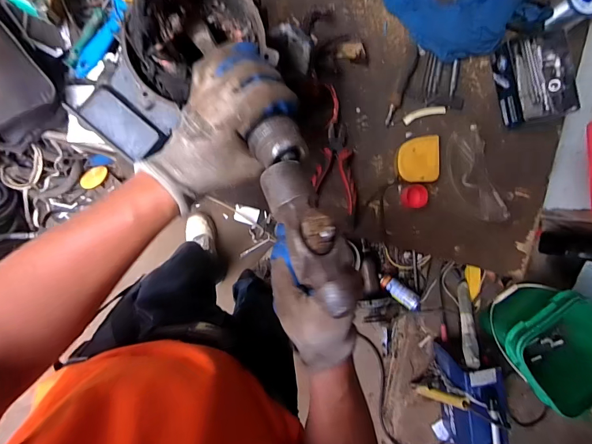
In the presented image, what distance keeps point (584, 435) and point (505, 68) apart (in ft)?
3.533

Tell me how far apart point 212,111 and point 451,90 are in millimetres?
426

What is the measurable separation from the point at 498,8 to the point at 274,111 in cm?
45.3

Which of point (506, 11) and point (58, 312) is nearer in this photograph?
point (58, 312)

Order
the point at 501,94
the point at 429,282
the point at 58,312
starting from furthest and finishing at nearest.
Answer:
the point at 429,282 > the point at 501,94 > the point at 58,312

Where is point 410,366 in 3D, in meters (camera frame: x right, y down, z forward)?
(0.387, 0.486, 1.166)

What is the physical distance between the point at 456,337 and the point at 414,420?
1.014ft

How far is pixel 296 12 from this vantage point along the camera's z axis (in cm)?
53.9

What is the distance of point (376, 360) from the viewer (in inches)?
48.24

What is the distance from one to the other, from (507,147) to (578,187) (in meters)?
0.118

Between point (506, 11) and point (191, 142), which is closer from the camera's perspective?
point (191, 142)

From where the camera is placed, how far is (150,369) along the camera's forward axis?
0.338 m

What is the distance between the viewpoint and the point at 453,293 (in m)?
1.152

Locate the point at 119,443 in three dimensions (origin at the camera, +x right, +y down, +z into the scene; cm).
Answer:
(-11.7, 14.7, 24.3)

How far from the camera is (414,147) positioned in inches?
20.98

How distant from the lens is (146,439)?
254mm

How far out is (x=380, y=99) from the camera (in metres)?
0.544

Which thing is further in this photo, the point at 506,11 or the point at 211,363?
the point at 506,11

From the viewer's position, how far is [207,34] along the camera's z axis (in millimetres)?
366

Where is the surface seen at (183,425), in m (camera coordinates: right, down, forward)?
(-0.084, 0.154, 0.274)

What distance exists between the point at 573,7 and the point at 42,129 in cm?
77.8

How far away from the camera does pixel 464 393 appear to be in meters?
0.952

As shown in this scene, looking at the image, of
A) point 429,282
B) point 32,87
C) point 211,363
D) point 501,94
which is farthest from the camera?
point 429,282
